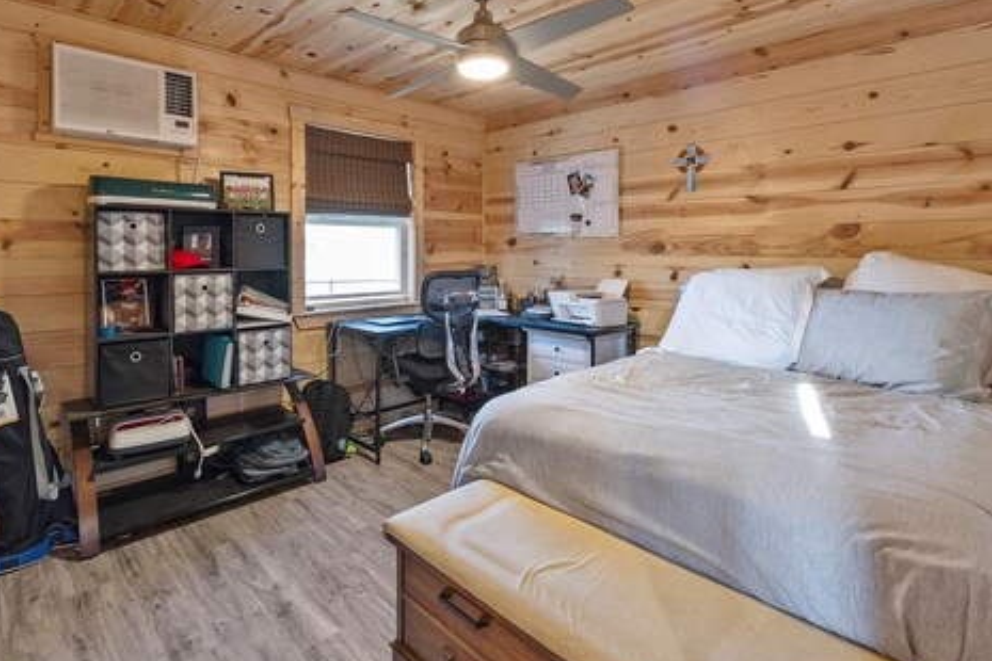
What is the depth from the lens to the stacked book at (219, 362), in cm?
283.3
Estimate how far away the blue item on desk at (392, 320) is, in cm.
357.8
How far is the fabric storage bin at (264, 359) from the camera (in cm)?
293.8
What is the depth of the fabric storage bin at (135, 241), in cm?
255.1
